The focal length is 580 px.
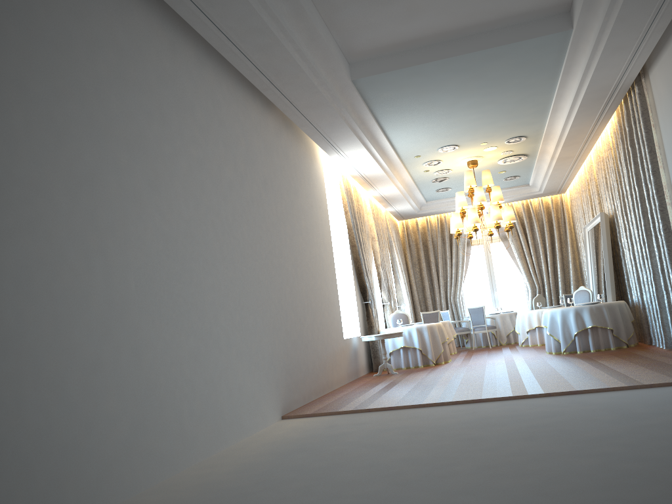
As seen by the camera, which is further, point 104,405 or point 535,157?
point 535,157

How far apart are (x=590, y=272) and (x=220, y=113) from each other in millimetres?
10311

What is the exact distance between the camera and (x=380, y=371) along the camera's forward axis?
10961 millimetres

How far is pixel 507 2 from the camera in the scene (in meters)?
6.97

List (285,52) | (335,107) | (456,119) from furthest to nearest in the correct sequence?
(456,119), (335,107), (285,52)

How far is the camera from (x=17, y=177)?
3524 mm

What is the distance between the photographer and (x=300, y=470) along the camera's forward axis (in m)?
4.27

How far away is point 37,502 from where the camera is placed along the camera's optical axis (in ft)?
10.8

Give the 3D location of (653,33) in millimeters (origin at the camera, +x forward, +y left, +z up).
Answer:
(7145, -3896, 2687)

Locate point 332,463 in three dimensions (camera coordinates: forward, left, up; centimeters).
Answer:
(438, 3, -159)

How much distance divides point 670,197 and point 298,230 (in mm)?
5499

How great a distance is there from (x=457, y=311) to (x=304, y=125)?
10204 mm

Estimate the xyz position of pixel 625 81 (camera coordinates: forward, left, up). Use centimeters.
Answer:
(866, -430, 253)

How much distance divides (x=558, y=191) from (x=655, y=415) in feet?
42.1

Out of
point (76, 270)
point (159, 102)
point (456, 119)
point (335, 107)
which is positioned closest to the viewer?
point (76, 270)

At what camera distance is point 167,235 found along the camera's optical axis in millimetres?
5109

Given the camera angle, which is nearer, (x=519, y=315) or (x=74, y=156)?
(x=74, y=156)

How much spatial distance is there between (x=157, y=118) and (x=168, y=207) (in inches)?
32.1

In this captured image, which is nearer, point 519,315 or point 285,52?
point 285,52

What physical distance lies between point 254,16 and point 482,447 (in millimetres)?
4413

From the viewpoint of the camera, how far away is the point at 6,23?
3.64 metres

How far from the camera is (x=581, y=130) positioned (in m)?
10.9

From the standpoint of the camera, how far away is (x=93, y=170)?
13.9 feet
